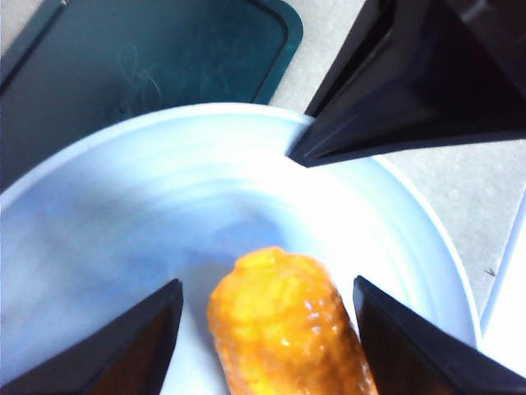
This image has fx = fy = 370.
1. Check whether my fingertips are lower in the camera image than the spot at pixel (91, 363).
No.
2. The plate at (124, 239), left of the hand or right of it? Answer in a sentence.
The plate at (124, 239) lies to the gripper's left.
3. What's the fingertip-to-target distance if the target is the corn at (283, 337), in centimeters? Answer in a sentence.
The separation between the fingertips and the corn at (283, 337) measures 2.1 cm.
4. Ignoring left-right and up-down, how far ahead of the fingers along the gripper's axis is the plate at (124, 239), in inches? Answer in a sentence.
The along-axis distance from the fingertips to the plate at (124, 239) works out to 1.2 in.
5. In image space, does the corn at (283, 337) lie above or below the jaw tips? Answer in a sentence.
The corn at (283, 337) appears below the jaw tips in the 2D image.
